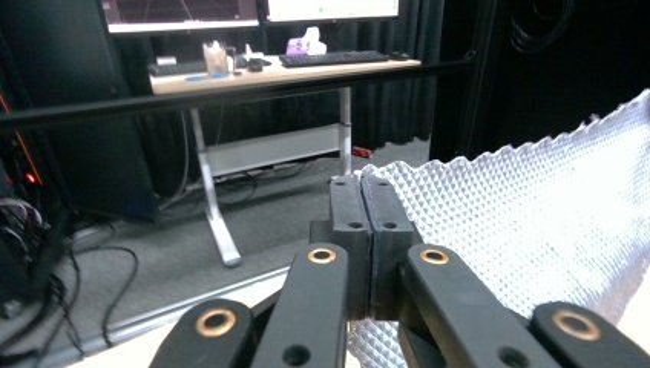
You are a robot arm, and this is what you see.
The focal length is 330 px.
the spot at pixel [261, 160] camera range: 1646 mm.
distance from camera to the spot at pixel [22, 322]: 1124 mm.
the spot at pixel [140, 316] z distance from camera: 1154 mm.
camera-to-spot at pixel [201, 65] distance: 1240 mm.
